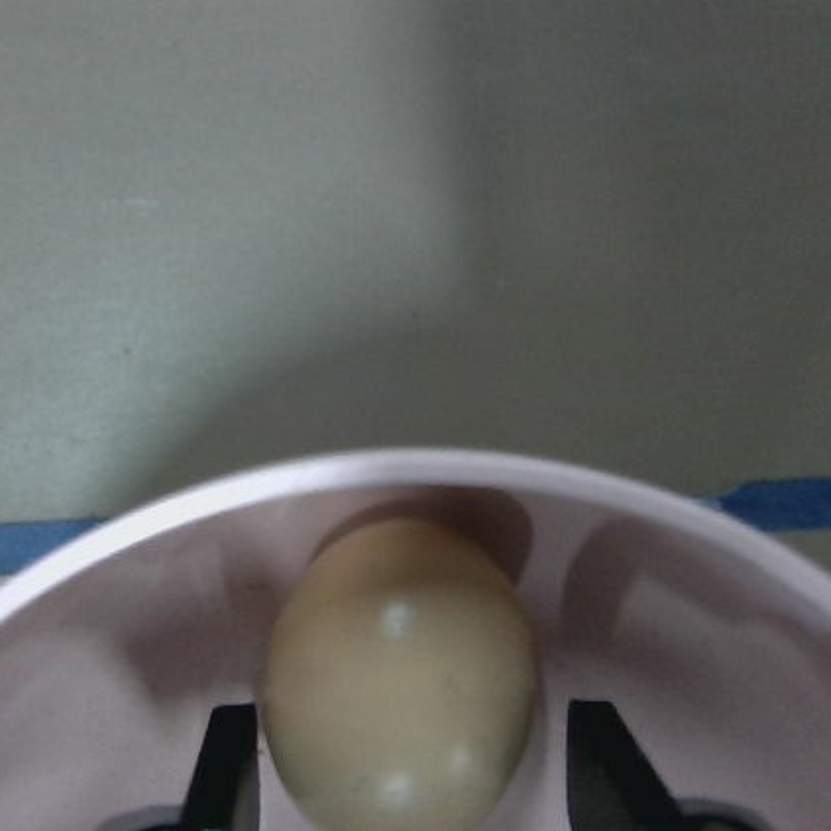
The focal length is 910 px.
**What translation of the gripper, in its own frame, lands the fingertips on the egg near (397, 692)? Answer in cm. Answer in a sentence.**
Along the gripper's own axes, the egg near (397, 692) is offset from the fingertips by 0.3 cm to the left, 2.0 cm up and 2.0 cm back.

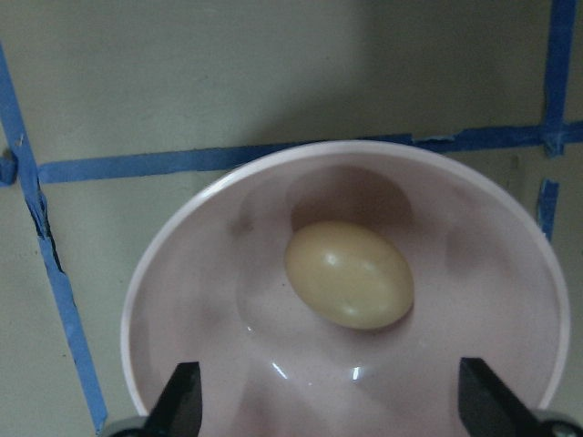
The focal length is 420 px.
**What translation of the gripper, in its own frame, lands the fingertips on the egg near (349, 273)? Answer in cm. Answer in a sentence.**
Along the gripper's own axes, the egg near (349, 273) is offset from the fingertips by 1.0 cm to the right, 3.5 cm up and 1.2 cm forward.

